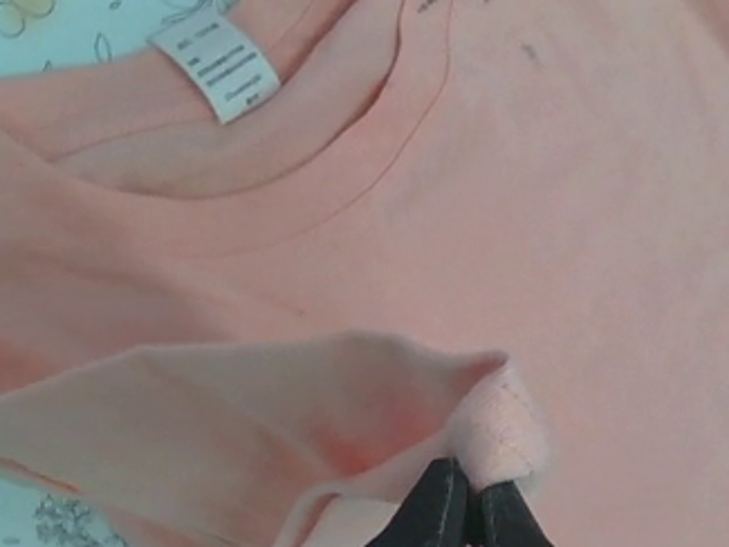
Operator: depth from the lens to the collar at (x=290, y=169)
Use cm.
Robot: 31.3 centimeters
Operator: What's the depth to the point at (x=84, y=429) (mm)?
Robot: 242 millimeters
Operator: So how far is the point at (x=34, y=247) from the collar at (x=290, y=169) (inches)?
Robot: 3.4 inches
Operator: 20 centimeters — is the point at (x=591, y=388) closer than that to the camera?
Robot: Nope
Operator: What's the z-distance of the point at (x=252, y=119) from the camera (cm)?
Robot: 30.9 centimeters
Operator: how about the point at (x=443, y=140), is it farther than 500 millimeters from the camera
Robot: Nope
